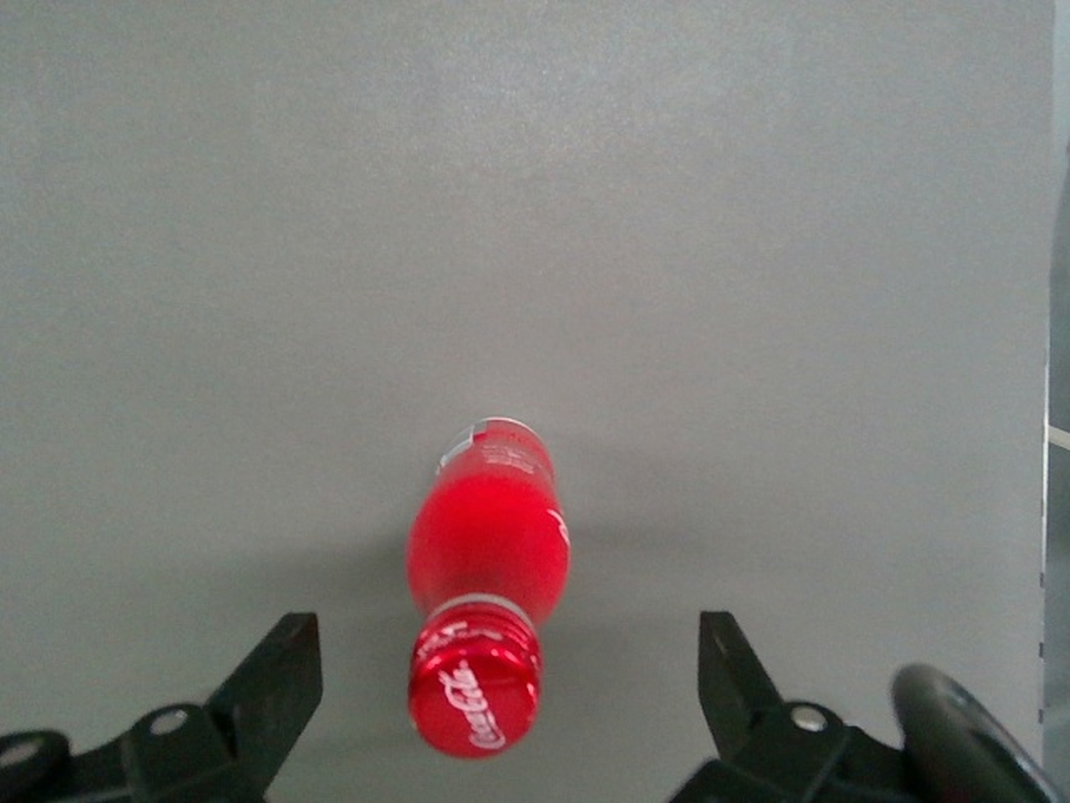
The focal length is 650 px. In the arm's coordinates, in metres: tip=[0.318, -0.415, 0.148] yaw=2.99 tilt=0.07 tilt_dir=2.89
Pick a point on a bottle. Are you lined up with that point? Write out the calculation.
Bottle: at (489, 539)
Where the gripper would land: (502, 623)
Error right in the picture ≈ -0.003 m
Error up in the picture ≈ 0.013 m
Picture right, in the arm's axes = (cos(yaw), sin(yaw)) = (cos(2.99), sin(2.99)) = (-0.989, 0.151)
Picture up, in the arm's axes = (-sin(yaw), cos(yaw)) = (-0.151, -0.989)
Move = error right × picture right + error up × picture up = -0.003 × (-0.989, 0.151) + 0.013 × (-0.151, -0.989) = (0.001, -0.013) m
Goal = tip + move = (0.318, -0.415) + (0.001, -0.013) = (0.319, -0.428) m
Length of the move = √(0.001² + (-0.013)²) = 0.013 m
Lined up (within 0.02 m)? 0.013 < 0.02, so yes
